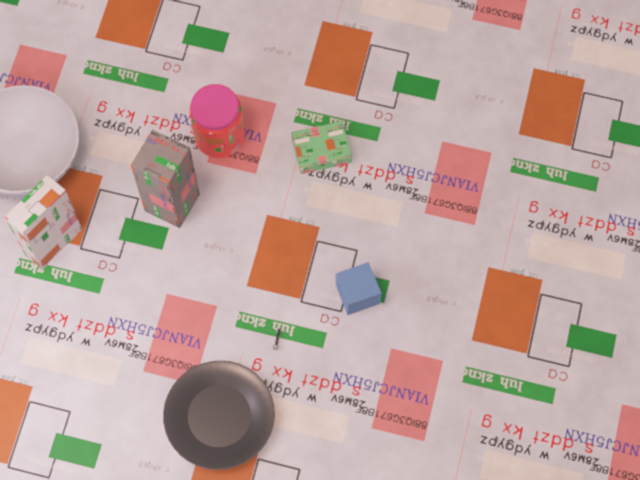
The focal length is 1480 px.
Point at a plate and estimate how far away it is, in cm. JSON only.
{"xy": [218, 415], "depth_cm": 236.1}
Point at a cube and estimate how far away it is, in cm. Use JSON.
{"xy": [358, 288], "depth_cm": 237.9}
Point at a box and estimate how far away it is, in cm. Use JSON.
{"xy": [165, 178], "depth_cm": 229.6}
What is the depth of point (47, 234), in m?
2.373
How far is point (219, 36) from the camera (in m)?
2.604
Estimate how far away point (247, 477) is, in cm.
233.0
